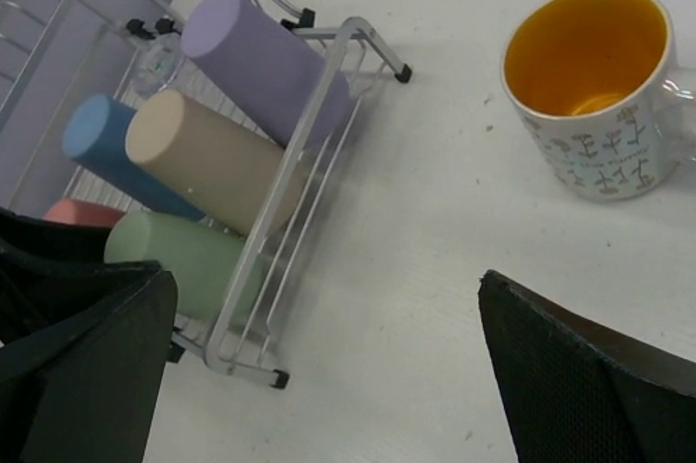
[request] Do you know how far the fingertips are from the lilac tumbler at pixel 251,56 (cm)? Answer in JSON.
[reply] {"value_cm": 28.7}
